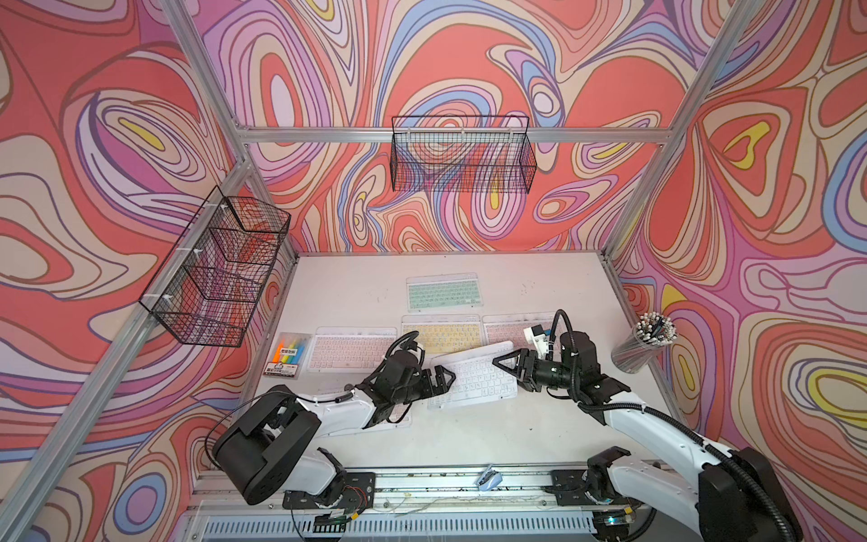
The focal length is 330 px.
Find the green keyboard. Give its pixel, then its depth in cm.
(432, 292), 111.7 cm
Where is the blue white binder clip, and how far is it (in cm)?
(491, 478), 75.1 cm
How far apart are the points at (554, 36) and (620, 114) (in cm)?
28.3
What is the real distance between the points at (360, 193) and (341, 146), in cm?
15.6
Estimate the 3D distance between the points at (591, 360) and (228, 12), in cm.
105.7
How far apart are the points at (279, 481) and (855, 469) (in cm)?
88.8
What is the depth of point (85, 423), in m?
0.505
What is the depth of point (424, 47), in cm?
78.0
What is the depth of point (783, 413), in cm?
63.7
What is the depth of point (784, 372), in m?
0.635
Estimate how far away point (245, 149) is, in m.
0.920
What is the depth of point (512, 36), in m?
0.767
